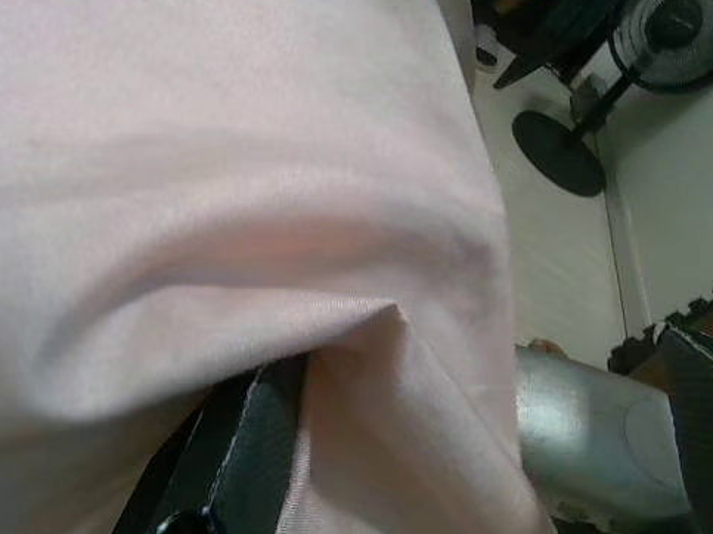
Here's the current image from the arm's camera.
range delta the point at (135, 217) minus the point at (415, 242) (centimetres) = -2.9
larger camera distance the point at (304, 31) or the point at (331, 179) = point at (304, 31)
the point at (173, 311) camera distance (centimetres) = 7.4
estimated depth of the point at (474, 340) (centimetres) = 11.6
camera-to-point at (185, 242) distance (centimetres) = 7.3
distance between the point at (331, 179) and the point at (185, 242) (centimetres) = 2.3
